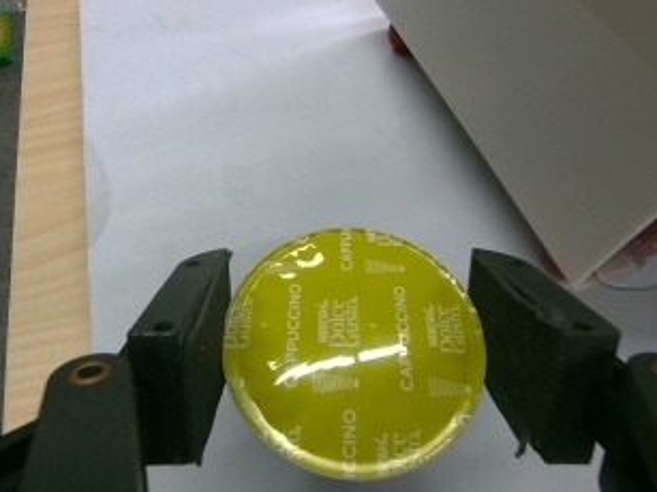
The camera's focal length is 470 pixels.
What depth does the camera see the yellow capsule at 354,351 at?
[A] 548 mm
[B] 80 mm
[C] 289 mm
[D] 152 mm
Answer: B
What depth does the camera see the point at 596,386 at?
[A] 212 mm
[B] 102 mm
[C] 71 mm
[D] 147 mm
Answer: C
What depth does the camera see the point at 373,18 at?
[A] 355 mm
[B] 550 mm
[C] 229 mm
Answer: C
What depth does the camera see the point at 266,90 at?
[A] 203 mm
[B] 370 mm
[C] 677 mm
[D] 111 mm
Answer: A
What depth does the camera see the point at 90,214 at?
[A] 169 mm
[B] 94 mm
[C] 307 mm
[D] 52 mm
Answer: A
